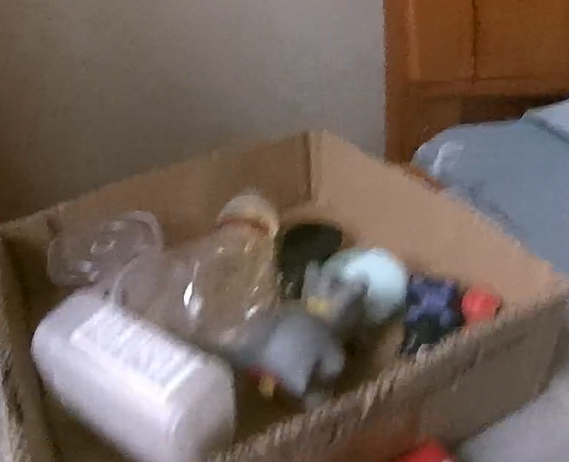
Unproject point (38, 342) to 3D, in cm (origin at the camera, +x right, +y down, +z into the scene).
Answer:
(-10.7, 4.6, 22.2)

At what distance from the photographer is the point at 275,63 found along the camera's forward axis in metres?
0.94

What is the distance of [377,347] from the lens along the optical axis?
0.30 meters

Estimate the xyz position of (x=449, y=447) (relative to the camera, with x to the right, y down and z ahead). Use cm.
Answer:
(8.1, 10.0, 24.4)

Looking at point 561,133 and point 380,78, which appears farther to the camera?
point 380,78

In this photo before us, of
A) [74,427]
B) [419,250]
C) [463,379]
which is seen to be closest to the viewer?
[463,379]

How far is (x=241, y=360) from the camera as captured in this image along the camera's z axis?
0.25 meters

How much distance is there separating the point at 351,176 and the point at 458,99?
0.53 m

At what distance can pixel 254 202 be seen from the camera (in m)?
0.36

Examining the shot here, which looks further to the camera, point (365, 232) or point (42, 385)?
point (365, 232)

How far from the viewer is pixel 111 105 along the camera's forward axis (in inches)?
34.38

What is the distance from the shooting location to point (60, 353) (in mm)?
216

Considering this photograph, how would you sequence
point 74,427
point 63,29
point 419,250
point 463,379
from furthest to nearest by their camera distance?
point 63,29
point 419,250
point 74,427
point 463,379

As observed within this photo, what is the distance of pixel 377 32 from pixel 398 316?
30.69 inches

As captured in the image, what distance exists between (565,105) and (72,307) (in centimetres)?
83.5

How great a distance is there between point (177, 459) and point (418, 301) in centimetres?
15.1

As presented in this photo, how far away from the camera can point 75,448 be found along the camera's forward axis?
249mm

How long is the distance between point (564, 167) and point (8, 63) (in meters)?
0.85

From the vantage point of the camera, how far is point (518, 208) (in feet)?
2.16

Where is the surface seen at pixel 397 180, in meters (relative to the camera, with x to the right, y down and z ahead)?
(0.071, -0.033, 0.348)

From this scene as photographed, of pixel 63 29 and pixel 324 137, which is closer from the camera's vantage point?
pixel 324 137

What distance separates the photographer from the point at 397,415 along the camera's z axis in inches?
8.10
